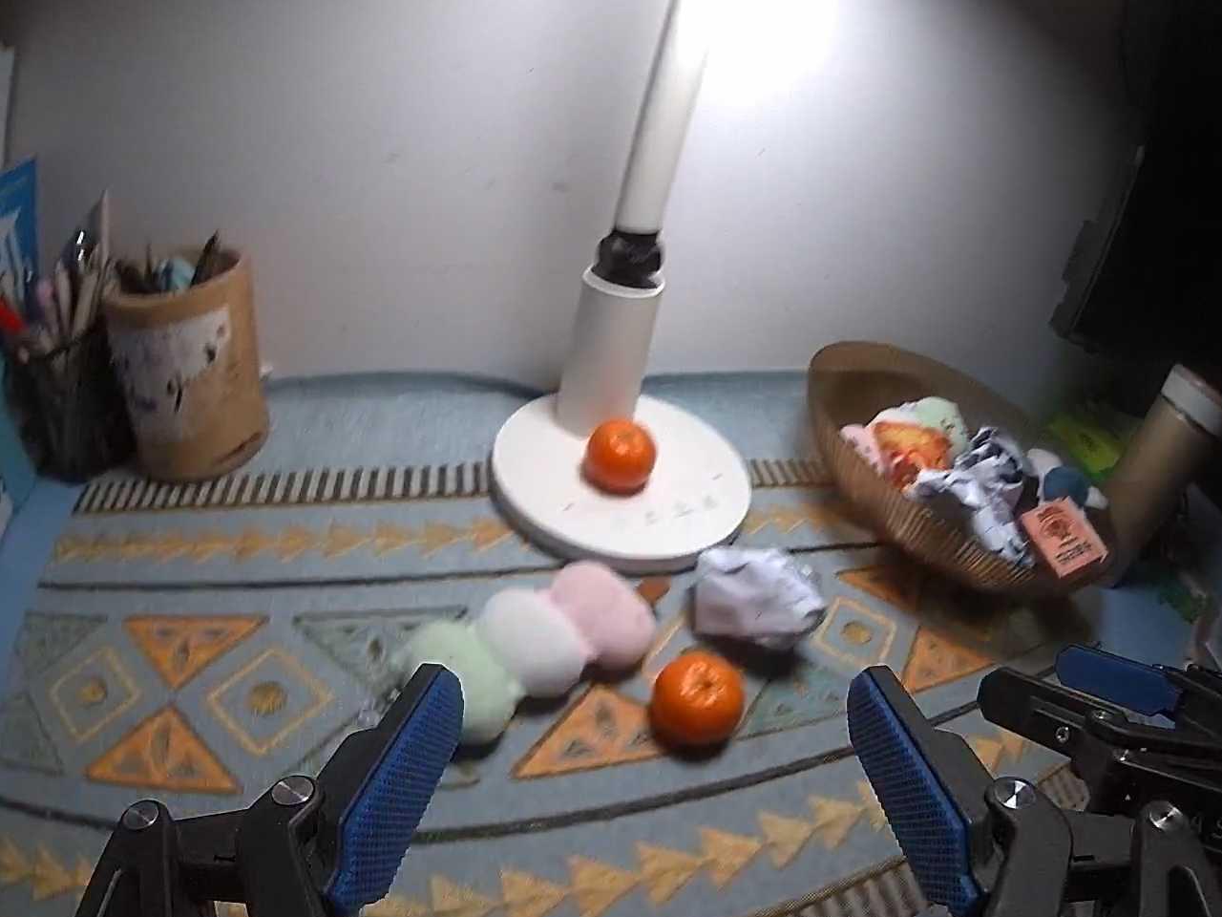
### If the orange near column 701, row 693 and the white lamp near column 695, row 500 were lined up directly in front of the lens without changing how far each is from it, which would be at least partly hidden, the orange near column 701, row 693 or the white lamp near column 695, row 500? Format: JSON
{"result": "the white lamp"}

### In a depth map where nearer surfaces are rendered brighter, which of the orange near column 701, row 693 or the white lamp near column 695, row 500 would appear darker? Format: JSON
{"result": "the white lamp"}

